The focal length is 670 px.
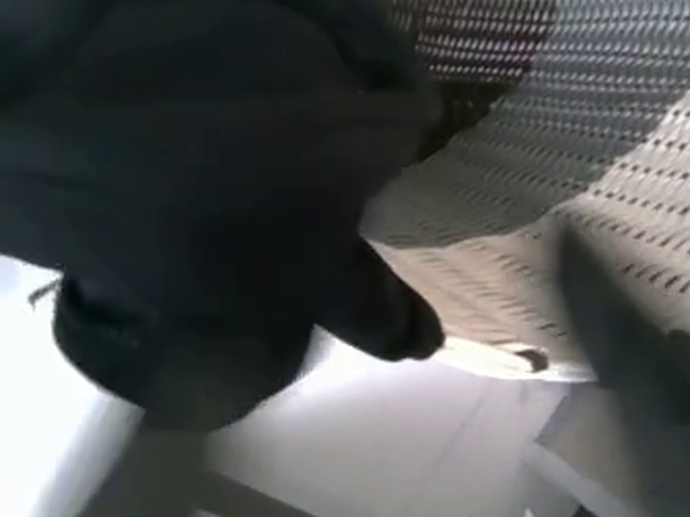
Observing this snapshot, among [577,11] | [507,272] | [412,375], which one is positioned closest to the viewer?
[507,272]

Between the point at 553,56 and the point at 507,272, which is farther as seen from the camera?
the point at 553,56

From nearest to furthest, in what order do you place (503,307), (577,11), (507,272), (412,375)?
(503,307) → (507,272) → (577,11) → (412,375)

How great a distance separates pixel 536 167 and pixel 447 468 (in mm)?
608

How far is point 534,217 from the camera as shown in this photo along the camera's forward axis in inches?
15.58

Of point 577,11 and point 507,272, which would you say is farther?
point 577,11

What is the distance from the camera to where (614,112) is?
1.553 ft

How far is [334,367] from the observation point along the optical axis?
78.3 centimetres

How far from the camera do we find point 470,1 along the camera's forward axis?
0.596m

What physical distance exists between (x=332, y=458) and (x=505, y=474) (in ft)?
1.058

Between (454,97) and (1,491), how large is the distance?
0.561 meters

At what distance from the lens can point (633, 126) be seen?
452 mm

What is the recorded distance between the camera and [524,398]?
953 mm

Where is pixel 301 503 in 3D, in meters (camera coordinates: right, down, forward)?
(-0.053, 0.301, 0.832)

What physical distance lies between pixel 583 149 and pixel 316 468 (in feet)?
1.753

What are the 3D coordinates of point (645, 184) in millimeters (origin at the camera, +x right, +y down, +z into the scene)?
(180, -45, 398)

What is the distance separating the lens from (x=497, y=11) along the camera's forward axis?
1.920 ft

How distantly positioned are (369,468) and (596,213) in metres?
0.579

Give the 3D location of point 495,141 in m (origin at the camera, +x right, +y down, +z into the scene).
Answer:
(0.115, -0.091, 0.513)

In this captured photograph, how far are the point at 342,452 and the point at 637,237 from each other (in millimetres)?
572

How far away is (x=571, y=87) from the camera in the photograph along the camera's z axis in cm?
51.8

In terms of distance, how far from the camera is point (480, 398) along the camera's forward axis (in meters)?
0.927

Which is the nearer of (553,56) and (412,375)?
(553,56)
